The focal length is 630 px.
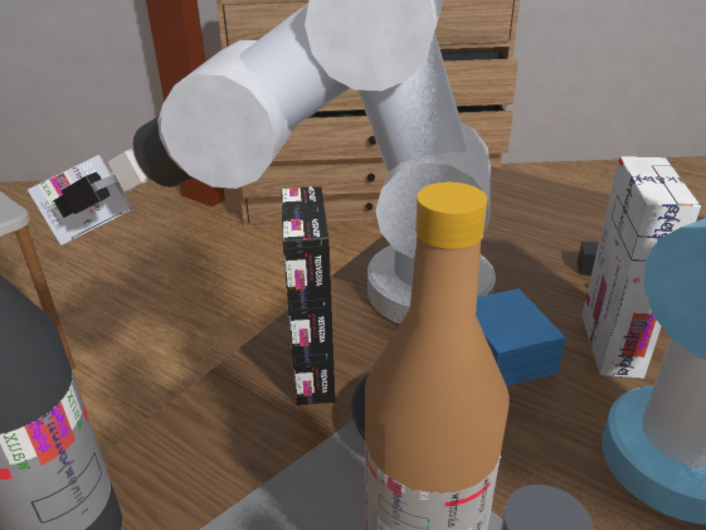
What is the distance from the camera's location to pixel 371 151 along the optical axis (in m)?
1.962

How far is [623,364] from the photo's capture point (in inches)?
23.82

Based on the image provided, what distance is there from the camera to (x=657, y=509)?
0.486 m

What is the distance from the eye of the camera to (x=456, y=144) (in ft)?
1.991

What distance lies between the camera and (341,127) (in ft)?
6.283

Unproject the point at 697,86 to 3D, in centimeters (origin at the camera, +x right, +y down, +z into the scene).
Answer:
(136.1, -70.6, 254.5)

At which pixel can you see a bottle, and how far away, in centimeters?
(5, 387), 35.0 centimeters

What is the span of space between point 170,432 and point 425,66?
398 millimetres

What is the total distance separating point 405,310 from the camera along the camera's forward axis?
2.183 feet

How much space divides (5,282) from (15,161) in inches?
100.39

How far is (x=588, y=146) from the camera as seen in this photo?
266.2 cm

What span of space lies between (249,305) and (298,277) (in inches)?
54.72

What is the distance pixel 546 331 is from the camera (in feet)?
1.967

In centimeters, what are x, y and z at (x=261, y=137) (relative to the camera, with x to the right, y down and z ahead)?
(-8.2, -11.3, 56.1)

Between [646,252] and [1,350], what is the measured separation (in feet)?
1.593

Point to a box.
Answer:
(87, 218)
